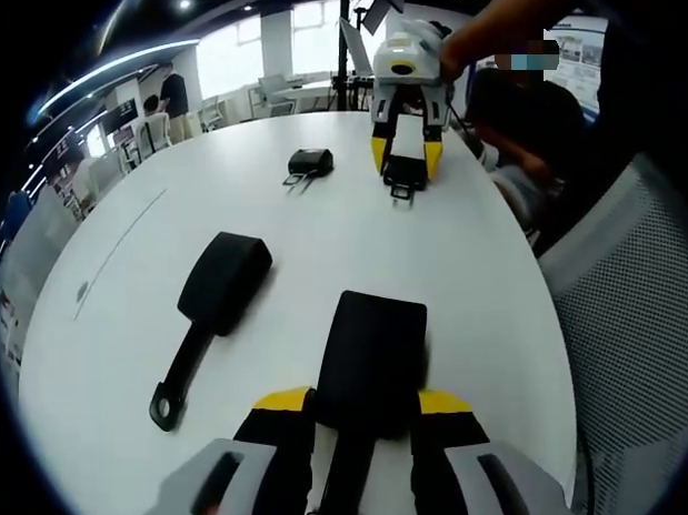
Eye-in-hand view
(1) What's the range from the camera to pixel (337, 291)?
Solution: The camera is 0.164 m from pixel (337, 291).
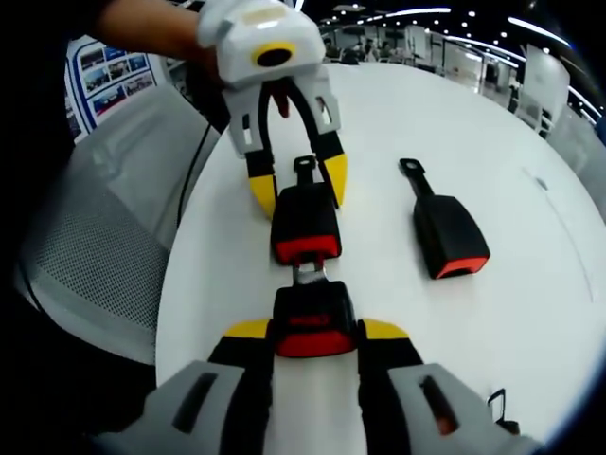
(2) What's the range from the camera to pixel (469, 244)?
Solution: The camera is 0.112 m from pixel (469, 244).
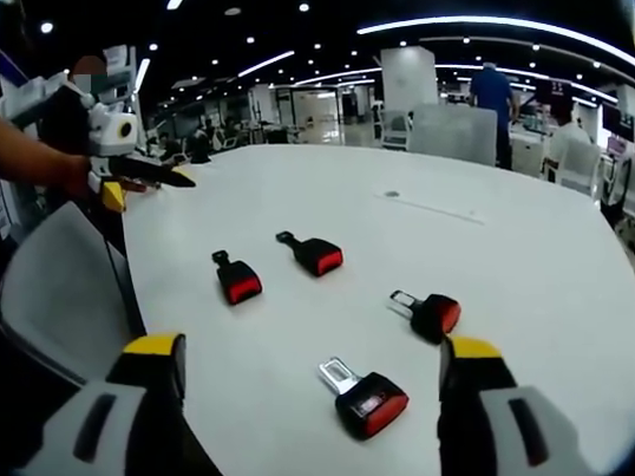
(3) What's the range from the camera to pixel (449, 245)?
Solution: The camera is 0.398 m from pixel (449, 245).
